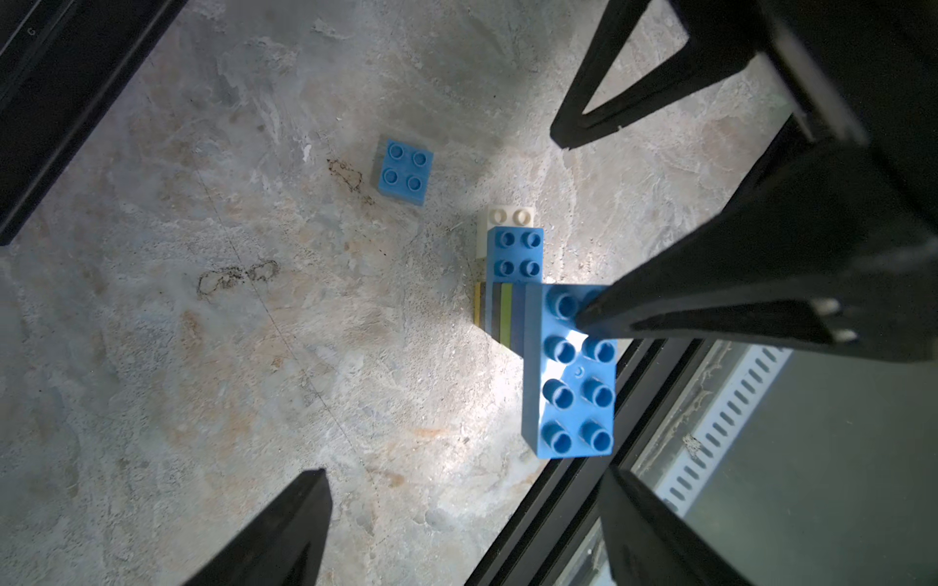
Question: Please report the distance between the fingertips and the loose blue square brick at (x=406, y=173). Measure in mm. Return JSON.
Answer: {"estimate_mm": 186}

